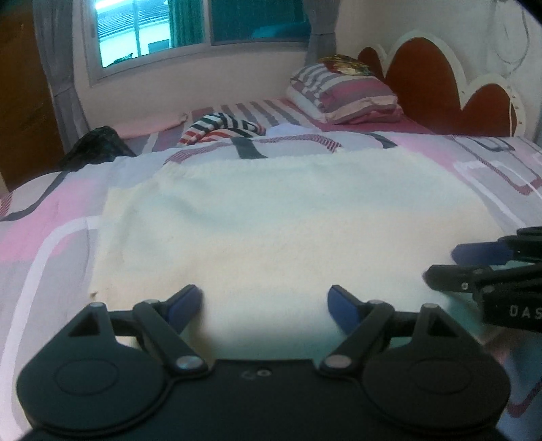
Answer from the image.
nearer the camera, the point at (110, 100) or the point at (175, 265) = The point at (175, 265)
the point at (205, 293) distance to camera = 16 cm
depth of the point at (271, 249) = 19 cm
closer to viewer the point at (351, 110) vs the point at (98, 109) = The point at (351, 110)
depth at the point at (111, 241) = 20 cm
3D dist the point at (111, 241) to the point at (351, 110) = 129 cm
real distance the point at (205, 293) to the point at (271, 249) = 6 cm
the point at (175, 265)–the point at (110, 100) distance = 182 cm
